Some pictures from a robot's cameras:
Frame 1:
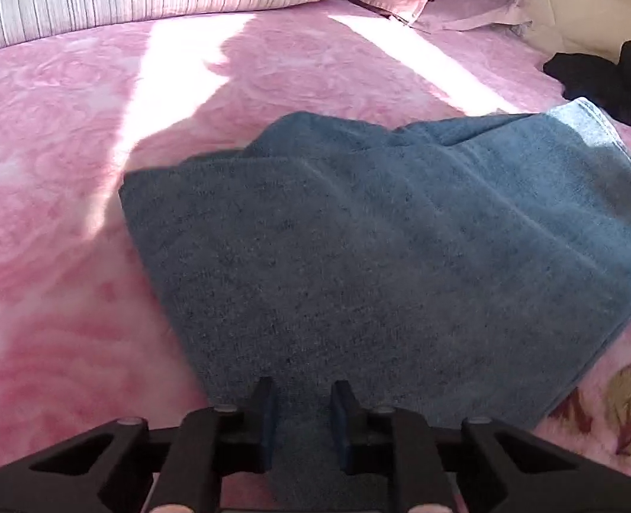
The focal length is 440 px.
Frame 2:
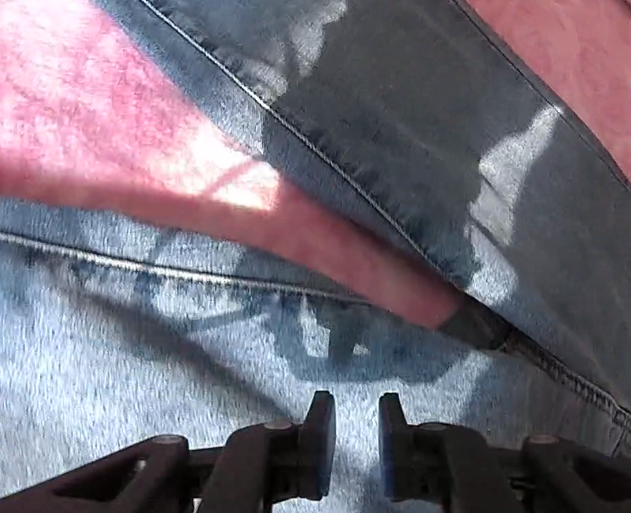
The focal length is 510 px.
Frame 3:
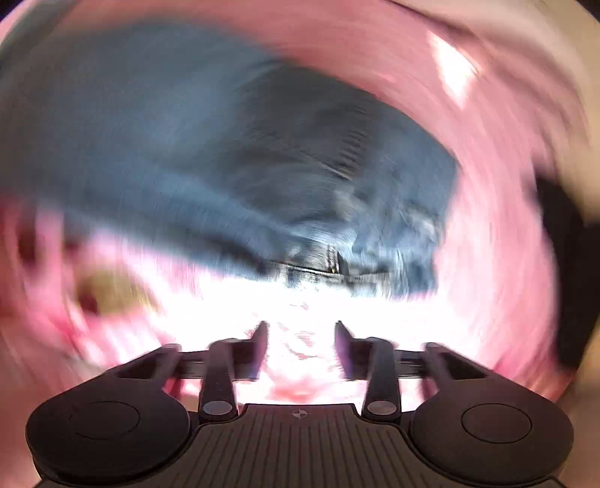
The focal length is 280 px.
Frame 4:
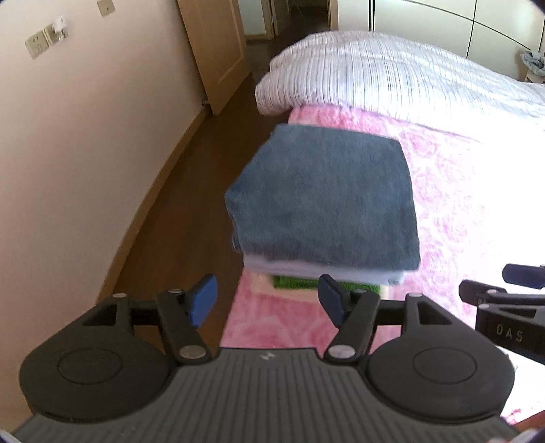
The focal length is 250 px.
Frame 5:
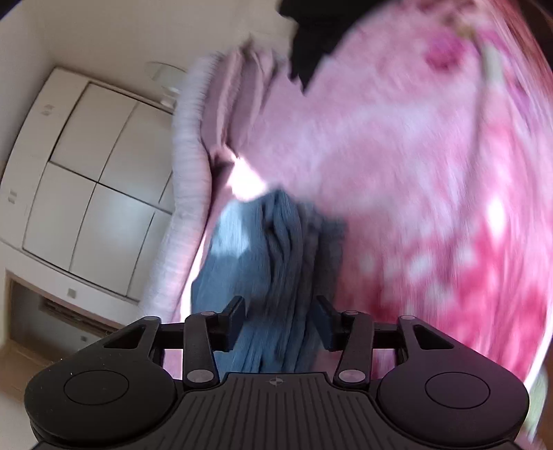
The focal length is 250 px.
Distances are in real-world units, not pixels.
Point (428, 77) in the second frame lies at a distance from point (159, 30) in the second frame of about 134 mm.
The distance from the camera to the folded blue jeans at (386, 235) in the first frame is 233 mm.
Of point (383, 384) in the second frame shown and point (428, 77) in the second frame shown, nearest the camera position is point (383, 384) in the second frame shown.
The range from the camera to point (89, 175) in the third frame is 170 mm.
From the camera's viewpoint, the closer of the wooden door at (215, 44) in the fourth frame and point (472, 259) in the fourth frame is point (472, 259) in the fourth frame.
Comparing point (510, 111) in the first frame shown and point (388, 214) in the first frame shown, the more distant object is point (510, 111) in the first frame shown.
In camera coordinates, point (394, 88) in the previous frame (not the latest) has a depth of 599 mm.
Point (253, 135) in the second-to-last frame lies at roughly 1478 mm from the camera.
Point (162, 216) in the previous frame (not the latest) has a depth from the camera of 1230 mm.
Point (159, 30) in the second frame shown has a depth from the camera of 188 mm.
